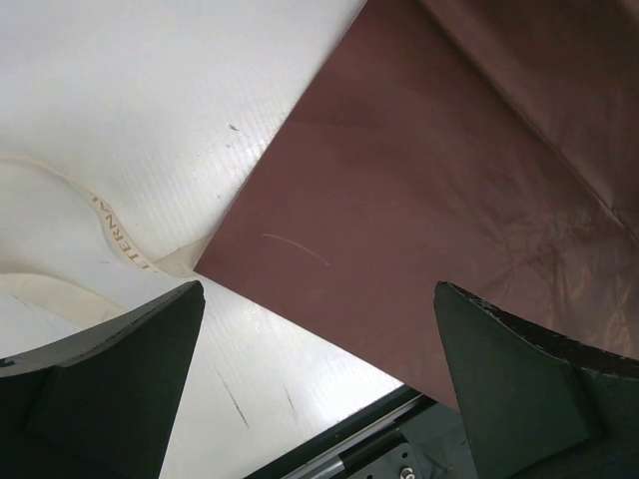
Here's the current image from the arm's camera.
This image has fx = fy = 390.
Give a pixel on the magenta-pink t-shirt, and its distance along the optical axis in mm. no magenta-pink t-shirt in this image
